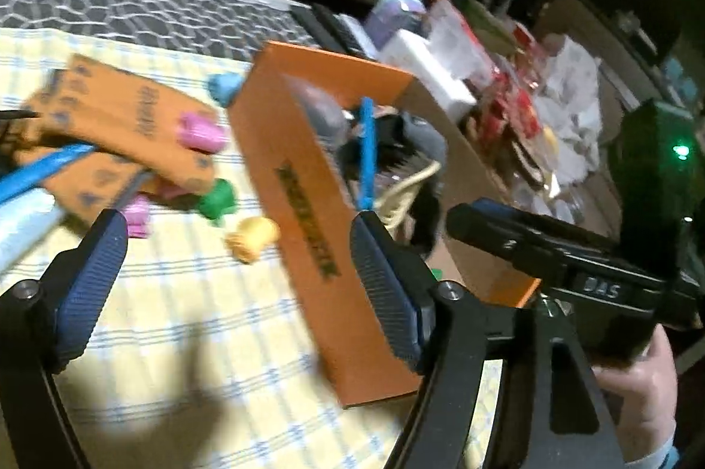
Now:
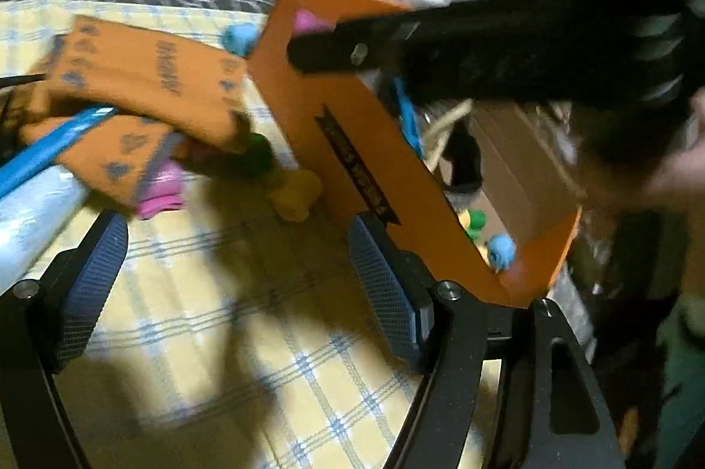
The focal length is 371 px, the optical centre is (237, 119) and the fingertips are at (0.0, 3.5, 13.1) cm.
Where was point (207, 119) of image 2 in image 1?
[175, 163]
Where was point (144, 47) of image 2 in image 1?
[128, 91]
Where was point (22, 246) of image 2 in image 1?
[5, 252]
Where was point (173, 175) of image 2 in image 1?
[140, 208]
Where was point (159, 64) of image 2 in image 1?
[139, 108]
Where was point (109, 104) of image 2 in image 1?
[89, 143]
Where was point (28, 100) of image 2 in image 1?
[23, 129]
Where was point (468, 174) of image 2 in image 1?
[423, 236]
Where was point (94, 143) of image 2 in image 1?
[73, 174]
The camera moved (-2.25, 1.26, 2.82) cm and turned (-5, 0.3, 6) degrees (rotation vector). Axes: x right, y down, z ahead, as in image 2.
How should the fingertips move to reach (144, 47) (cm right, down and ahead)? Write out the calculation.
Match in image 1: (128, 91)
Lens distortion: too large to triangulate
Depth by eye ≈ 23.1 cm
Right of the camera ≈ -6.0 cm
Down from the camera ≈ -4.7 cm
Offset = (right, down, depth) − fingertips = (-6.0, -4.7, 23.1) − (0.0, 3.5, 13.1) = (-6.0, -8.2, 10.0) cm
Between the fingers? no
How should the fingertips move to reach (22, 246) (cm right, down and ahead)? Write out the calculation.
Match in image 1: (5, 252)
Lens distortion: too large to triangulate
Depth by eye ≈ 14.3 cm
Right of the camera ≈ -9.9 cm
Down from the camera ≈ 5.9 cm
Offset = (right, down, depth) − fingertips = (-9.9, 5.9, 14.3) − (0.0, 3.5, 13.1) = (-9.9, 2.4, 1.2) cm
Between the fingers? no
